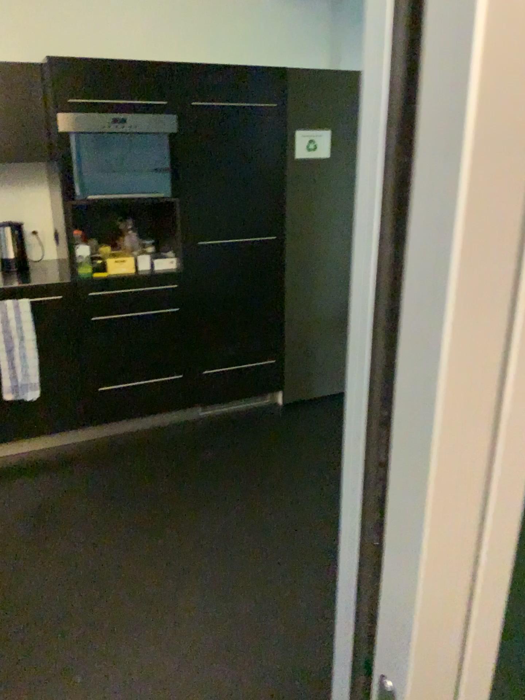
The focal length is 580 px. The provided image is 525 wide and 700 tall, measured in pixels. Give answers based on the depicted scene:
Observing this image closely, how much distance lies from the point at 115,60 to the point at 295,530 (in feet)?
7.46

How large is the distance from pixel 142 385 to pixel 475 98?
9.78ft

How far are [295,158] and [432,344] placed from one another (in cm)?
294

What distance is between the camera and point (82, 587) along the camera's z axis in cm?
211

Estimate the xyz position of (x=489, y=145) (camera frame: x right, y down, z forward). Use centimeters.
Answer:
(12, -11, 32)

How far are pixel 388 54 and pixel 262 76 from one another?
9.32 ft

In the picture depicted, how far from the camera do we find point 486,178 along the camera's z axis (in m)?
0.32

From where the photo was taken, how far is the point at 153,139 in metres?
2.81

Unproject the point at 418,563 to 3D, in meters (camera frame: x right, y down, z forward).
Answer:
(0.11, 0.15, 0.41)

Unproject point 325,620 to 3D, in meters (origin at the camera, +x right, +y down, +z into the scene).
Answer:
(0.22, 0.94, 1.97)

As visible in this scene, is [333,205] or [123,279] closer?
[123,279]

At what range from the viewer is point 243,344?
334 cm

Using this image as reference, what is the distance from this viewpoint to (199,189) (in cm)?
297

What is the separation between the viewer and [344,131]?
10.6ft

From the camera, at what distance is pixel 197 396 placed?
3324mm

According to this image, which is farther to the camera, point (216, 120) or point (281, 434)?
point (281, 434)

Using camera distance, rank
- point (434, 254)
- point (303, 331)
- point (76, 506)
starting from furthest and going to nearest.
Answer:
point (303, 331), point (76, 506), point (434, 254)

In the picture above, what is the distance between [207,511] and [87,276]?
4.24 feet

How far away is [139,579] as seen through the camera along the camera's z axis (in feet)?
7.05

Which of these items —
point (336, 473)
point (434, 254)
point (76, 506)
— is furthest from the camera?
point (336, 473)

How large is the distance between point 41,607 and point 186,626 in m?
0.52

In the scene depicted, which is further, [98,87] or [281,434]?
[281,434]

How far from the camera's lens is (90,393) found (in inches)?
121
